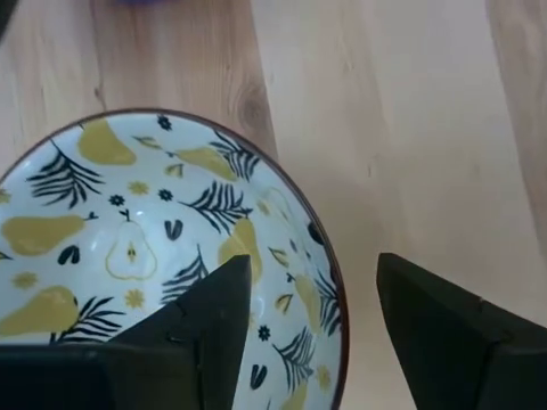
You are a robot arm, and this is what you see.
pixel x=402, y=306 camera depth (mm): 87
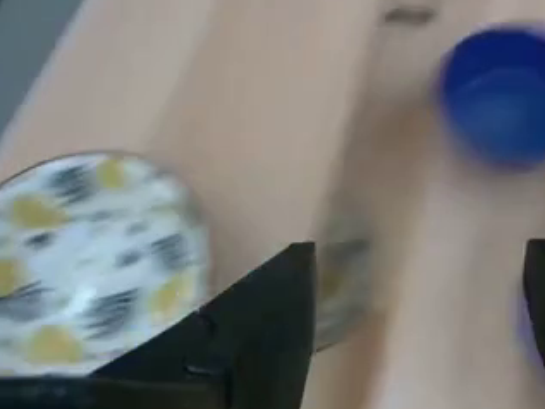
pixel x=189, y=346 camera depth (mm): 68
